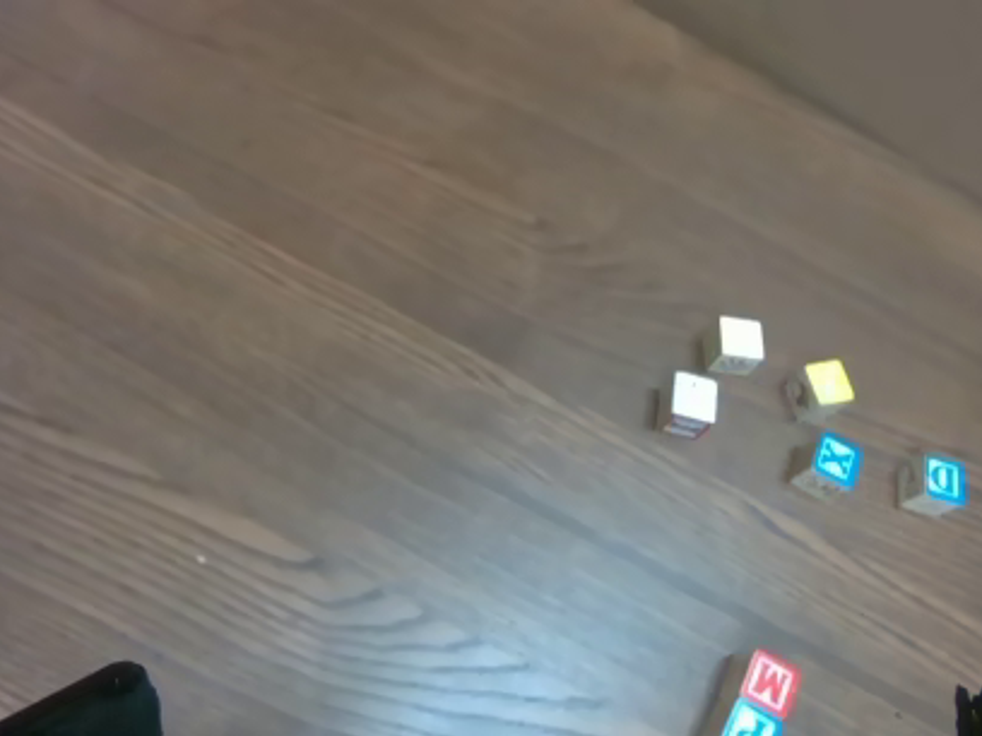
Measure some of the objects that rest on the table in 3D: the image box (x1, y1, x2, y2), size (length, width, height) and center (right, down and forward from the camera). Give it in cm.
white cube: [657, 370, 717, 438]; [3.3, 3.3, 3.1]; [12.5, 2.6, 50.3] cm
white cube: [703, 315, 765, 375]; [3.3, 3.2, 3.1]; [16.3, -1.2, 52.9] cm

